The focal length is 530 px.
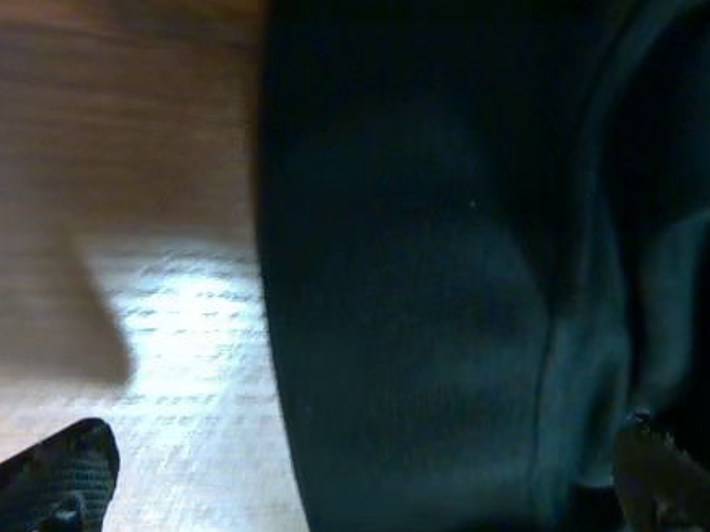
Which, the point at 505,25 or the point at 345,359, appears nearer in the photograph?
the point at 505,25

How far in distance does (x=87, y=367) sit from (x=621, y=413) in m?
0.12

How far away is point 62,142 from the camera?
0.284 ft

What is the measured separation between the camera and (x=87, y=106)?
0.279 feet

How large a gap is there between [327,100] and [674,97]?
60mm

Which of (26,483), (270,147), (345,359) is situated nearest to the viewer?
(26,483)

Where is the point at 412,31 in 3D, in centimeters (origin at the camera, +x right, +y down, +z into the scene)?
(1.0, -3.9, 8.8)

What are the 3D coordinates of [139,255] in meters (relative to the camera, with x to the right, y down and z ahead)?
(-0.039, -0.002, 0.098)

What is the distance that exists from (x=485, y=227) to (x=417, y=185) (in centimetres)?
1.7

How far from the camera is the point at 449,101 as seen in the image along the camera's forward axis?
0.306 feet

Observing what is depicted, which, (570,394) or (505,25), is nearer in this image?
(505,25)

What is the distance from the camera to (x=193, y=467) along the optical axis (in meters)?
0.12

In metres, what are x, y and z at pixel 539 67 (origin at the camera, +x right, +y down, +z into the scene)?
(0.033, -0.035, 0.092)

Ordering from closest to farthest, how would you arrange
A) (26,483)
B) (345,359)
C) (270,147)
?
1. (26,483)
2. (270,147)
3. (345,359)

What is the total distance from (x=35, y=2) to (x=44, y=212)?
33 mm

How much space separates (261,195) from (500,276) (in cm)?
5.1

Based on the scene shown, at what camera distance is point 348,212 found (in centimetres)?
10.0

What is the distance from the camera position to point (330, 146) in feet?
0.31

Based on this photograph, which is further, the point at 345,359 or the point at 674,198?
the point at 345,359

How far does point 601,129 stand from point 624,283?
0.03 meters

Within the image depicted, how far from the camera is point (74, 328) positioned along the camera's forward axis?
10.1 cm

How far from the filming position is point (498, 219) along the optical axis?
104mm

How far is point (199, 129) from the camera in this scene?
0.09 metres
